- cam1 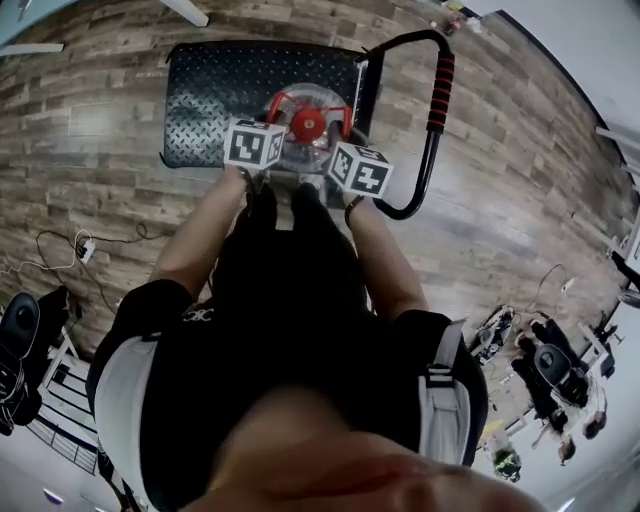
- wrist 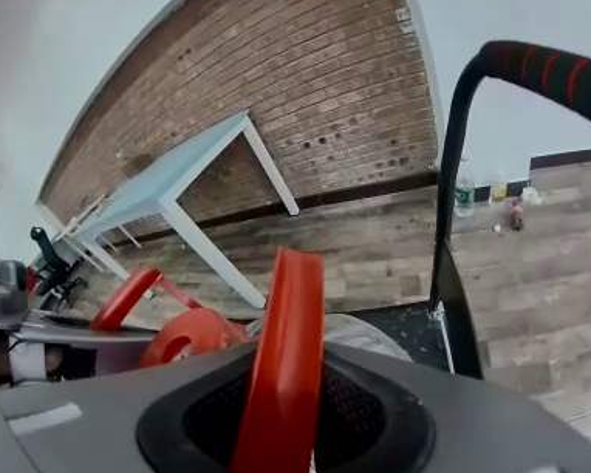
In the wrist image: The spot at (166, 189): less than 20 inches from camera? no
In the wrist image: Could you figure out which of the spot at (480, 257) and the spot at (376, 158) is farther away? The spot at (376, 158) is the farther one.
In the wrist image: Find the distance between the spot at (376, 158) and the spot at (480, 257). About 28.5 inches, straight-line.
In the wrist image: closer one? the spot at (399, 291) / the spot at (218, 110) The spot at (399, 291) is closer to the camera.
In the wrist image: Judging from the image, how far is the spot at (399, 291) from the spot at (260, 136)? Close to 43.2 inches.
